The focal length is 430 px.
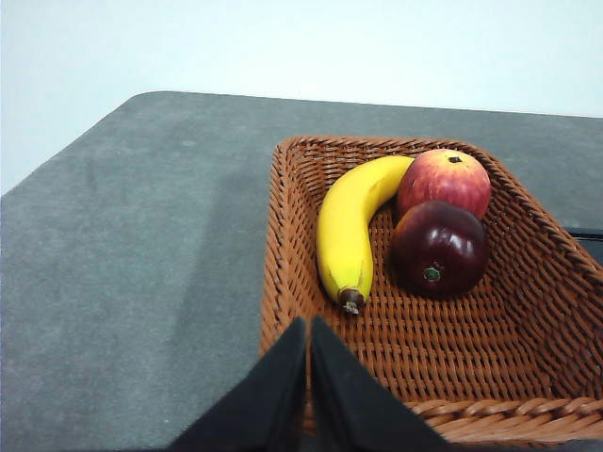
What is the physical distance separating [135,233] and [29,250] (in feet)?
0.247

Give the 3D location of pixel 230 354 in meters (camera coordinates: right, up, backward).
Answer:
(-0.047, -0.076, -0.256)

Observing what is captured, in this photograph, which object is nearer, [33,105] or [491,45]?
[491,45]

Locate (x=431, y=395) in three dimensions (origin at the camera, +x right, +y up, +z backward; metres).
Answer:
(0.066, -0.091, -0.231)

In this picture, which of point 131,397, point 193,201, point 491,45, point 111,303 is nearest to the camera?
point 131,397

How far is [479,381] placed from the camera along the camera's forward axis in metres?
0.240

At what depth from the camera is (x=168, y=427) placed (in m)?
0.215

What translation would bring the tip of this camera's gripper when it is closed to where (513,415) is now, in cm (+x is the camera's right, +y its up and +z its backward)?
(7.9, -4.4, -4.5)

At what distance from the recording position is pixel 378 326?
27.0 cm

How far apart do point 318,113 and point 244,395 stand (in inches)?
23.55

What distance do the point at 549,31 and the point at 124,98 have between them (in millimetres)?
658

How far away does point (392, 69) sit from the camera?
2.184 feet

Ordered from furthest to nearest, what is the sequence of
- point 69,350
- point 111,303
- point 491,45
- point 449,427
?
point 491,45 > point 111,303 > point 69,350 > point 449,427

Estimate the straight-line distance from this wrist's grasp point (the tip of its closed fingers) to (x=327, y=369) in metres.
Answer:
0.033

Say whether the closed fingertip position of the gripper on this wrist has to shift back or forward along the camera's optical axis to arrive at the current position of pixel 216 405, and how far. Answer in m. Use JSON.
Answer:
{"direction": "back", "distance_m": 0.044}

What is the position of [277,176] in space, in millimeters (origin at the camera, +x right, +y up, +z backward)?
(-24, 38, -321)

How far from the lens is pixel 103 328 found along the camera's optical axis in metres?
0.267

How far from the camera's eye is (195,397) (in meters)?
0.230

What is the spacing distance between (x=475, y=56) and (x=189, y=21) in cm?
42.9

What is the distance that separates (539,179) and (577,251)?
259 millimetres

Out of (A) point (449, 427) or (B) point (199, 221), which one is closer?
(A) point (449, 427)

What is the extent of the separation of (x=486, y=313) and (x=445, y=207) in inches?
2.97

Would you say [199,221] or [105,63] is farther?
[105,63]

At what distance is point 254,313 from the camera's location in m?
0.285

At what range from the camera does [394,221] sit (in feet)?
1.208

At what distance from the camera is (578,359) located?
232mm

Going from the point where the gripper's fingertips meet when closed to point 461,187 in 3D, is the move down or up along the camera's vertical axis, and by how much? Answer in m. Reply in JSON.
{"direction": "up", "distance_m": 0.058}
